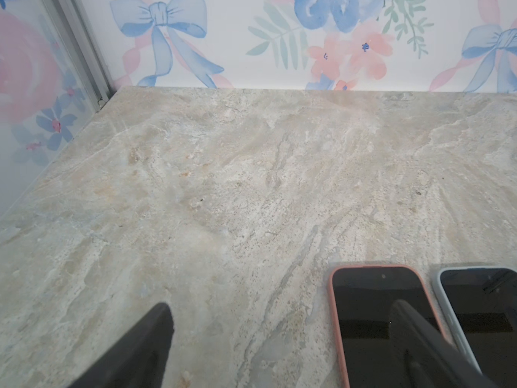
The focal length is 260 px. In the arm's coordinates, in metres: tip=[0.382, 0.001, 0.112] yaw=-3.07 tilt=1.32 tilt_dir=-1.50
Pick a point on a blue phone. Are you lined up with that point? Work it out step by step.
Blue phone: at (506, 322)
Spot straight below the gripper: (276, 385)
Error right in the picture ≈ 0.164 m
Error up in the picture ≈ 0.029 m
Picture right, in the arm's axes = (cos(yaw), sin(yaw)) = (cos(-3.07), sin(-3.07)) = (-0.997, -0.072)
Picture up, in the arm's axes = (-sin(yaw), cos(yaw)) = (0.072, -0.997)
Move = error right × picture right + error up × picture up = 0.164 × (-0.997, -0.072) + 0.029 × (0.072, -0.997) = (-0.161, -0.041) m
Goal = tip + move = (0.382, 0.001) + (-0.161, -0.041) = (0.221, -0.040) m
Distance to move = √((-0.161)² + (-0.041)²) = 0.166 m
Lined up (within 0.02 m)? 0.166 ≥ 0.02, so no
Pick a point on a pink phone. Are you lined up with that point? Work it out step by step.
Pink phone: at (377, 314)
Spot straight below the gripper: (276, 385)
Error right in the picture ≈ 0.071 m
Error up in the picture ≈ 0.035 m
Picture right, in the arm's axes = (cos(yaw), sin(yaw)) = (cos(-3.07), sin(-3.07)) = (-0.997, -0.072)
Picture up, in the arm's axes = (-sin(yaw), cos(yaw)) = (0.072, -0.997)
Move = error right × picture right + error up × picture up = 0.071 × (-0.997, -0.072) + 0.035 × (0.072, -0.997) = (-0.068, -0.040) m
Goal = tip + move = (0.382, 0.001) + (-0.068, -0.040) = (0.314, -0.039) m
Distance to move = √((-0.068)² + (-0.040)²) = 0.079 m
Lined up (within 0.02 m)? 0.079 ≥ 0.02, so no
